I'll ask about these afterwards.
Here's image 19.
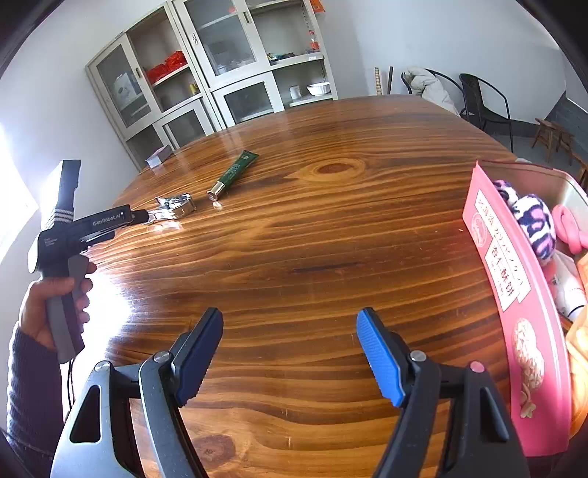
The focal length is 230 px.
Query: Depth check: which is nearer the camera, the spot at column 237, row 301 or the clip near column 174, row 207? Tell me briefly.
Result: Going with the spot at column 237, row 301.
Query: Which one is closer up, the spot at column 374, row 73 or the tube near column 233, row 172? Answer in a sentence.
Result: The tube near column 233, row 172 is closest.
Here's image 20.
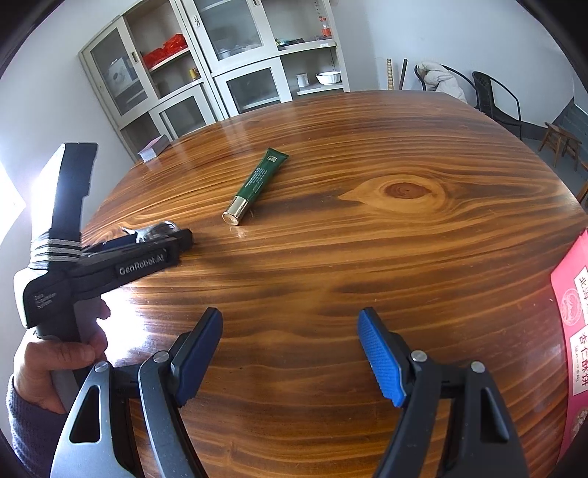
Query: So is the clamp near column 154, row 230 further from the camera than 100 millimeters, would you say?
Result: yes
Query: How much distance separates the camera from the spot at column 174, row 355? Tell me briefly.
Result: Depth: 75 millimeters.
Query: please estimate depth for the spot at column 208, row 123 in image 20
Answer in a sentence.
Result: The spot at column 208, row 123 in image 20 sits about 1290 millimeters away.
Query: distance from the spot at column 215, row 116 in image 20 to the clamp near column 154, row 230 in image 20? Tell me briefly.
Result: roughly 1423 millimeters
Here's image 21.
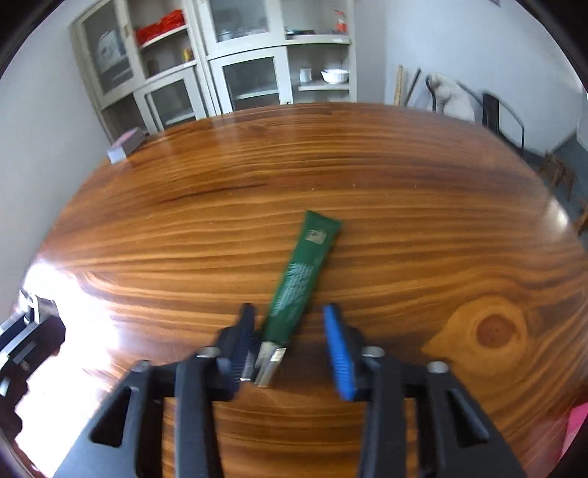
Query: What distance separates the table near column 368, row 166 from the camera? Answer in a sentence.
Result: I'd estimate 226 millimeters.
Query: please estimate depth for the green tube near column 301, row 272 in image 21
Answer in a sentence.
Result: The depth is 141 millimeters.
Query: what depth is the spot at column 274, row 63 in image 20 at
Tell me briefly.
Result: Roughly 1006 millimeters.
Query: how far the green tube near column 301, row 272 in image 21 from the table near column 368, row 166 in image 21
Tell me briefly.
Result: Around 157 millimeters.
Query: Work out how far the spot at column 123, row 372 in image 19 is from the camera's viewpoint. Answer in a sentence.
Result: The depth is 63 millimeters.
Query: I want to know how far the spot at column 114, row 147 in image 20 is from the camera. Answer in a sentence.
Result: It's about 1179 millimeters away.
